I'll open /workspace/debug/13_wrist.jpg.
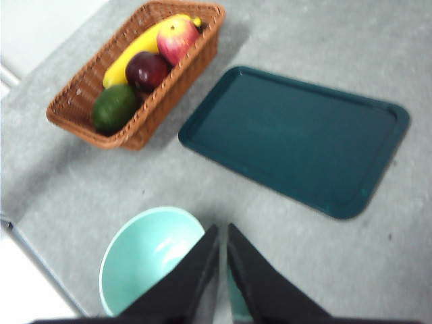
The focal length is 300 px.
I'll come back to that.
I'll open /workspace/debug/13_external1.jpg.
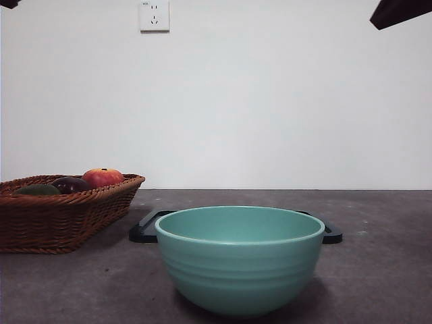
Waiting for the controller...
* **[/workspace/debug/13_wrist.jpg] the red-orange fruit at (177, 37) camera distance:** 47.0 cm.
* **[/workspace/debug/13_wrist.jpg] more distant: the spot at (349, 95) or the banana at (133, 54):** The banana at (133, 54).
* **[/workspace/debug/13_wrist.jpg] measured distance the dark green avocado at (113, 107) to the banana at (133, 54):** 11.7 cm.
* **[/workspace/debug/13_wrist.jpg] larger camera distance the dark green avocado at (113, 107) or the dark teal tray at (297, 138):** The dark green avocado.
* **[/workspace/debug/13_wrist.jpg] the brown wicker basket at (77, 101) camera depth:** 51.5 cm.
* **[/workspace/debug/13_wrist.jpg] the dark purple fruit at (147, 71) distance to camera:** 46.4 cm.
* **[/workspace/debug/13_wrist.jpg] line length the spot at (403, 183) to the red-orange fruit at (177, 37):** 36.8 cm.
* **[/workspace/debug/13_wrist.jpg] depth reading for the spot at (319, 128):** 38.3 cm.
